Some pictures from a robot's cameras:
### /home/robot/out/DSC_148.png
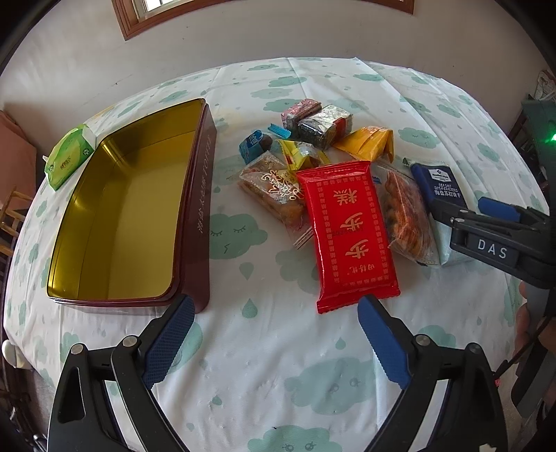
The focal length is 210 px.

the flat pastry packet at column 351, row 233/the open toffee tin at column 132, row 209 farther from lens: The open toffee tin
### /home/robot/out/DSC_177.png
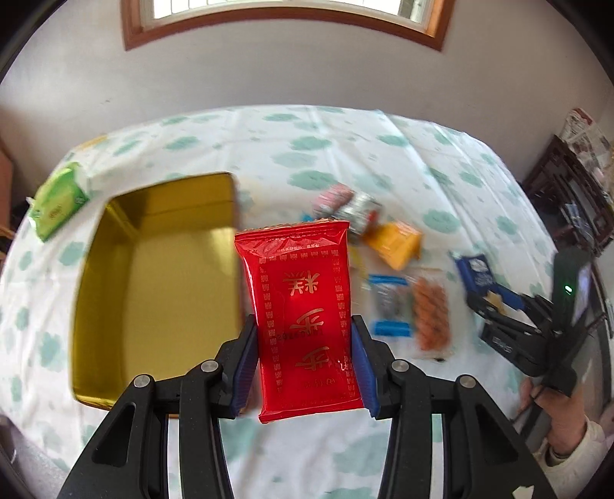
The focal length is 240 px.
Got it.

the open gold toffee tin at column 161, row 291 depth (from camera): 21.2cm
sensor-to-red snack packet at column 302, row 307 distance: 10.9cm
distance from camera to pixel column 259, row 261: 11.1cm
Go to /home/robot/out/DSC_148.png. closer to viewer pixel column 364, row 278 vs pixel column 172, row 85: Pixel column 364, row 278
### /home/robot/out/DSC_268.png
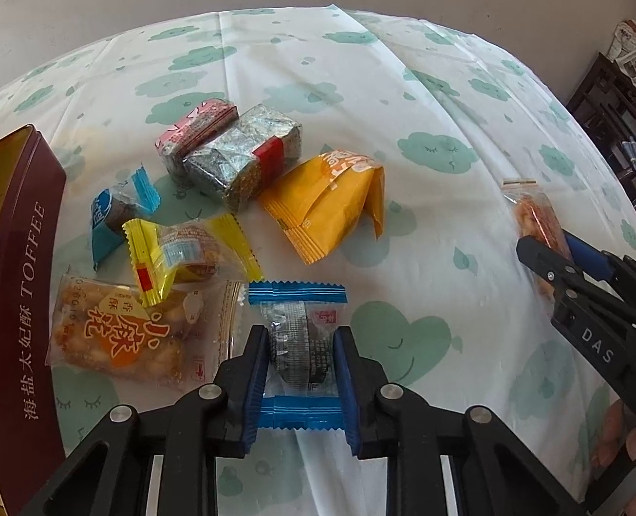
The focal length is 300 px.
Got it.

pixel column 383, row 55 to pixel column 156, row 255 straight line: 30.9cm
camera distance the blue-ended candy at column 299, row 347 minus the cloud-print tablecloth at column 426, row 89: -13.3cm
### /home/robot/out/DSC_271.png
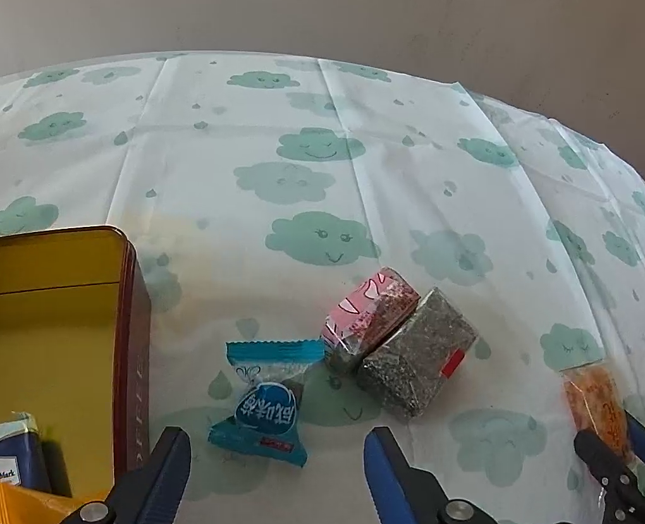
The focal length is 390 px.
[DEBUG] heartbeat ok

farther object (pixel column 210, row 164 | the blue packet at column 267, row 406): Pixel column 210, row 164
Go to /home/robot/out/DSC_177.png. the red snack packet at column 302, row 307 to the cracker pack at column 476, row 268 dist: 25.0cm
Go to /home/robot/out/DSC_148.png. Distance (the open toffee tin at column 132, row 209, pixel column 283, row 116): 20.0cm
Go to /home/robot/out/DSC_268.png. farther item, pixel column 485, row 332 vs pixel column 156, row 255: Pixel column 485, row 332
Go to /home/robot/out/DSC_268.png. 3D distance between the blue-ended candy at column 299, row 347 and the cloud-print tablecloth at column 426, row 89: 26.1cm
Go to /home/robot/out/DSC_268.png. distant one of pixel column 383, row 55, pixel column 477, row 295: Pixel column 383, row 55
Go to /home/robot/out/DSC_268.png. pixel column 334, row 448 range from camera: 10.9cm
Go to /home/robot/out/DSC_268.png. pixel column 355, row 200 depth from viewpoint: 12.4cm
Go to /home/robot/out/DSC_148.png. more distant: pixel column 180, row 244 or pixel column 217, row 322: Pixel column 217, row 322
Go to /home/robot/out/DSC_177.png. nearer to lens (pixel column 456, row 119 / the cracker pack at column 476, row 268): The cracker pack at column 476, row 268
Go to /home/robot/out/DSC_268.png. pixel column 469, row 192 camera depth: 18.7cm
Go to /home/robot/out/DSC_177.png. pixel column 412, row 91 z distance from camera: 91.7cm
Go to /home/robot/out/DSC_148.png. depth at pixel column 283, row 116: 21.0cm
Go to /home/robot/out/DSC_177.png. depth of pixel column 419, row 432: 4.5cm
